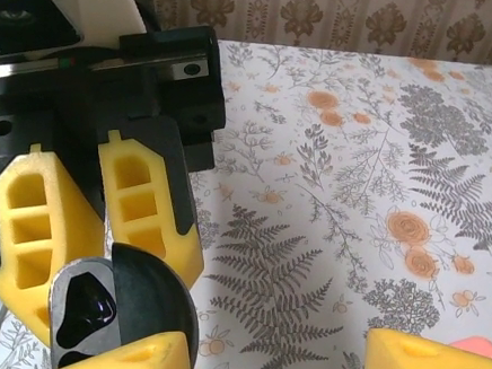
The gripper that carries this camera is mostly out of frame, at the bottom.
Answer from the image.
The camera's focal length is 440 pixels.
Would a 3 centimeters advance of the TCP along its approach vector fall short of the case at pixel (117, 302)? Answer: no
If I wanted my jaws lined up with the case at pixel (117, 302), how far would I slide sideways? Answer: My estimate is 1.6 inches left.
